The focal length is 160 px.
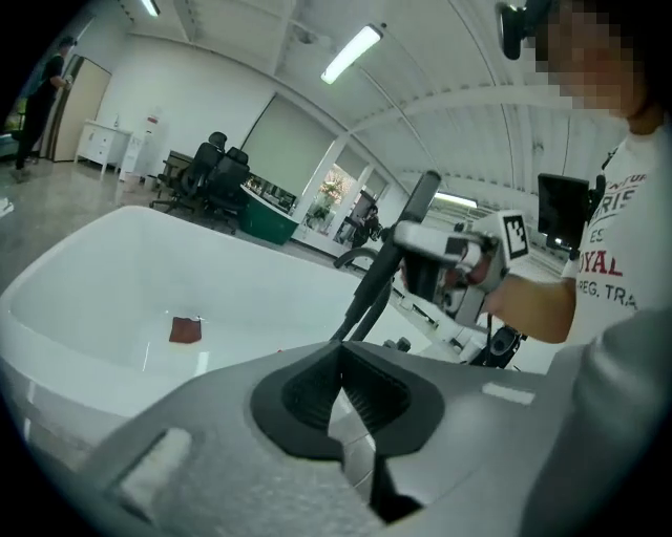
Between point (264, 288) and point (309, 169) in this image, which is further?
point (309, 169)

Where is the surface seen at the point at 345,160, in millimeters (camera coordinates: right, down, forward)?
(218, -2381, 3208)

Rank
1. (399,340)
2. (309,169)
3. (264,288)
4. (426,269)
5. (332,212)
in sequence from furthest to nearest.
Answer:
(332,212), (309,169), (264,288), (399,340), (426,269)

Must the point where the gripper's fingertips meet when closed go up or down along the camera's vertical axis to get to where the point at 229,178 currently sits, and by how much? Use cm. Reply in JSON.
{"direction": "up", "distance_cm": 130.6}

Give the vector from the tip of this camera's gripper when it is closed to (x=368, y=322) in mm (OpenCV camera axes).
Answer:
(50, 51, 169)

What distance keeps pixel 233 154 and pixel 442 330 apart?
15.550ft

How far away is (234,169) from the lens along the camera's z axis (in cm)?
183.6

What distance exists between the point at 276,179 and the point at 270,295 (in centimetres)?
291.8

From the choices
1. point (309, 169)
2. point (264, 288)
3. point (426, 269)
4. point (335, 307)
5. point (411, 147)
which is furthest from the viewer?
point (309, 169)

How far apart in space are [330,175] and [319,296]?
10.207ft

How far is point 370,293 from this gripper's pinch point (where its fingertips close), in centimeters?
10.2

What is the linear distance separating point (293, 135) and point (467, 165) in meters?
3.225

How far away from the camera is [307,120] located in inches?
97.97

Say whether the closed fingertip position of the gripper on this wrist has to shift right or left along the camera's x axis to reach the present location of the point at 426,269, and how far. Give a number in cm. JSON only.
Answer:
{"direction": "right", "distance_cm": 12.0}

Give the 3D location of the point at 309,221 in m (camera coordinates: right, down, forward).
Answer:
(-0.627, -1.021, 3.566)

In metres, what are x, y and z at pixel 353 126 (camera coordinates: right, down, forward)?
(0.343, -2.826, 2.585)

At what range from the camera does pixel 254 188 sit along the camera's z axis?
2.834m

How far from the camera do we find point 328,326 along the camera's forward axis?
1165mm

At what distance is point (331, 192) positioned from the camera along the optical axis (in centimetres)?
345.5

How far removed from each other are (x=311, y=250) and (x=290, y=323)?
9.392 feet

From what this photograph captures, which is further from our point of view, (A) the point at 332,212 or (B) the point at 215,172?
(A) the point at 332,212

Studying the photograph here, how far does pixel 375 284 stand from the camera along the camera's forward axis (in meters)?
0.201

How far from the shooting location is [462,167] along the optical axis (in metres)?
2.037

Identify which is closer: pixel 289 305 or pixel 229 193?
pixel 289 305

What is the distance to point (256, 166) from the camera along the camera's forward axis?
2608 millimetres

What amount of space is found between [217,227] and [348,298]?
2096 mm

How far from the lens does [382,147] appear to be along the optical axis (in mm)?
2966
